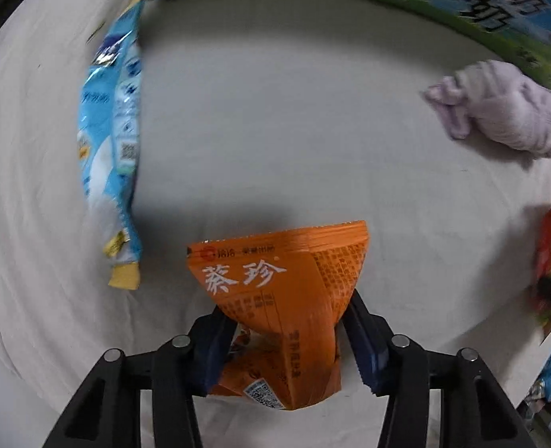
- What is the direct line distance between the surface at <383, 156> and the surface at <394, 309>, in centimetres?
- 7.6 centimetres
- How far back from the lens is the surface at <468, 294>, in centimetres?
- 10.3 centimetres
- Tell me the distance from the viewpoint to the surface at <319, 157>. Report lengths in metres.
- 0.110 metres
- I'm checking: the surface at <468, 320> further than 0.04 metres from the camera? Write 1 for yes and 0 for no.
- 1
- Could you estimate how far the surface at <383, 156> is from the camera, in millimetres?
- 108 millimetres
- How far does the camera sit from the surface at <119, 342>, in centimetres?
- 10.6 centimetres
